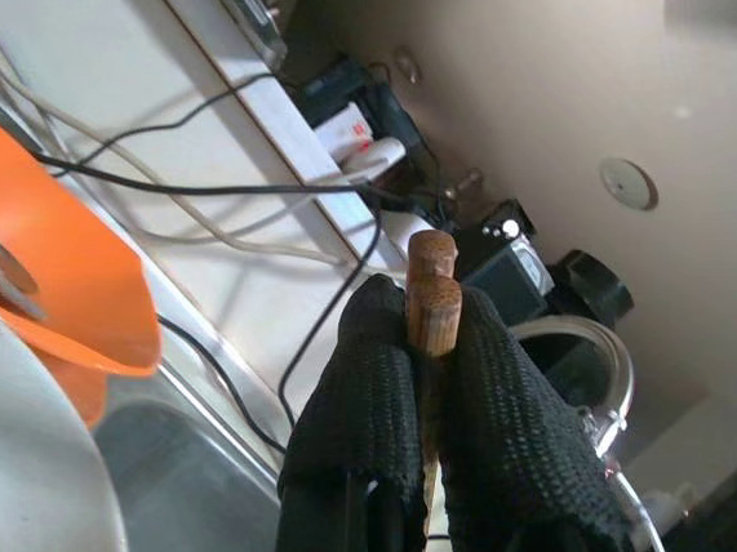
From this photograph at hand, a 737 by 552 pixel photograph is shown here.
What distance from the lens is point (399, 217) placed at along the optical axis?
54.8cm

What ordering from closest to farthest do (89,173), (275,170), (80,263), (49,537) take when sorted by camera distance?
(49,537), (80,263), (89,173), (275,170)

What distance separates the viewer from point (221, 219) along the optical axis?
519 millimetres

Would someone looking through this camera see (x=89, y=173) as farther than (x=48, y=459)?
Yes

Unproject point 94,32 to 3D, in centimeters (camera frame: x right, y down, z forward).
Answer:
(-24.2, -21.5, 45.4)

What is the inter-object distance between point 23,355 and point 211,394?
0.360m

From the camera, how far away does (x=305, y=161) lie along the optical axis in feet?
1.644

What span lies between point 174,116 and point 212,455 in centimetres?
31.4

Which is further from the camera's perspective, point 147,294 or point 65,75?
point 65,75

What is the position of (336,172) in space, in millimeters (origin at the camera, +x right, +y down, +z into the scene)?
(-32, -102, 510)

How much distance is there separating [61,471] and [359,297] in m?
0.130

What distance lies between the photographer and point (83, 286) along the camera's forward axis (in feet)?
1.127

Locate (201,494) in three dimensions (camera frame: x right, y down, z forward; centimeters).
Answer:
(-15.2, 19.9, 47.3)

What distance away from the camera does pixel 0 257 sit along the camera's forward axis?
0.291 meters

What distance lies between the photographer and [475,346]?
0.075 meters

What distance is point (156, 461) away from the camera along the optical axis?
443mm

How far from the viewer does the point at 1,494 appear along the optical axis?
0.481 feet

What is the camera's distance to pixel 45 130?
0.449m

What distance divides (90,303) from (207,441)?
18.3 centimetres

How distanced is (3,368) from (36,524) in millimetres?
49

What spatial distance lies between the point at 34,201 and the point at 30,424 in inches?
8.97

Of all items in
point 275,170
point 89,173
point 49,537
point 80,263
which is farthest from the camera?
point 275,170

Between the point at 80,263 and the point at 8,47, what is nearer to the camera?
the point at 80,263
